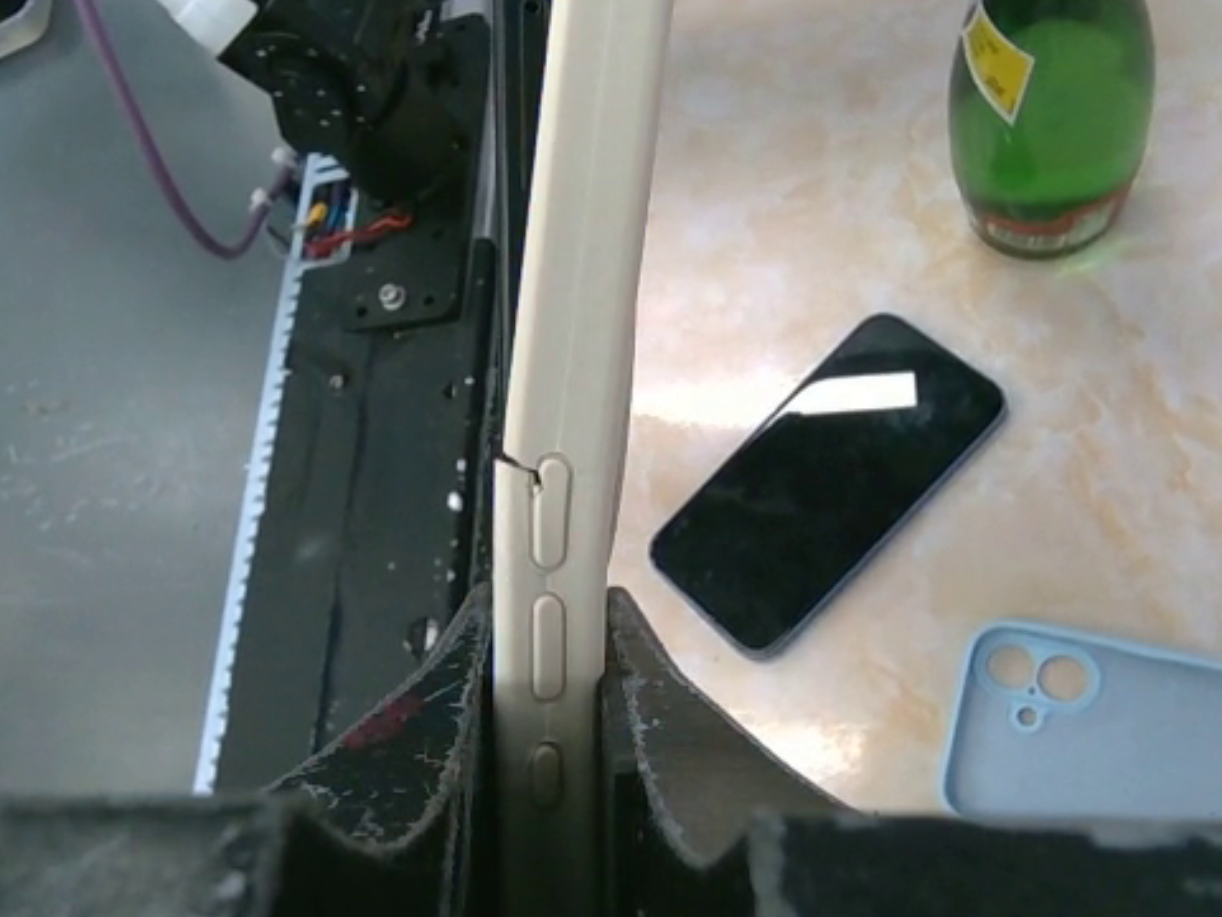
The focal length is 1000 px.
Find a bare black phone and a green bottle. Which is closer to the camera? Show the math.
Bare black phone: at (887, 417), depth ≈ 40.3 cm
Green bottle: at (1053, 82), depth ≈ 31.7 cm
Depths: 31.7 < 40.3
Closer: green bottle
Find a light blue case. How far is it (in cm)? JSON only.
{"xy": [1159, 735], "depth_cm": 33.3}
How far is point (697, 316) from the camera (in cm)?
46.0
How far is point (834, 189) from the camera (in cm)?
45.6
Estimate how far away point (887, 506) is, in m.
0.39
